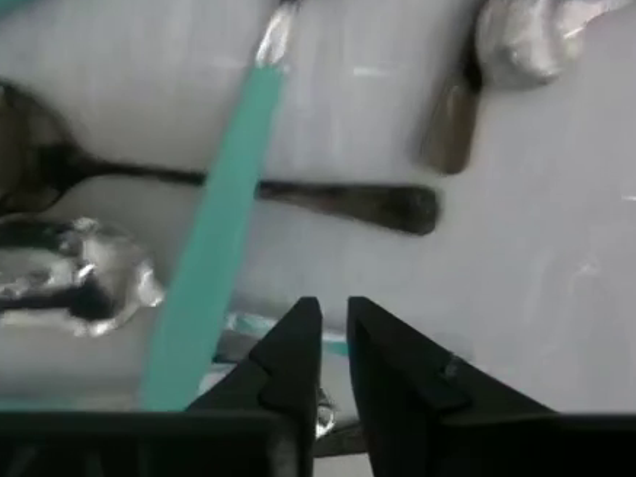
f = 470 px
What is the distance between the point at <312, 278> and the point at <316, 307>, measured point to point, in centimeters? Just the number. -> 6.3
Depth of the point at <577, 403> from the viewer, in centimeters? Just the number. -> 20.5
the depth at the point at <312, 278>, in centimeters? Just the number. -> 16.2
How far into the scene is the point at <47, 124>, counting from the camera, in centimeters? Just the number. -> 12.9
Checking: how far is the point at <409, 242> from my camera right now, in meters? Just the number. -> 0.168
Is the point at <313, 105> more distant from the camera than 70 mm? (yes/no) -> Yes.
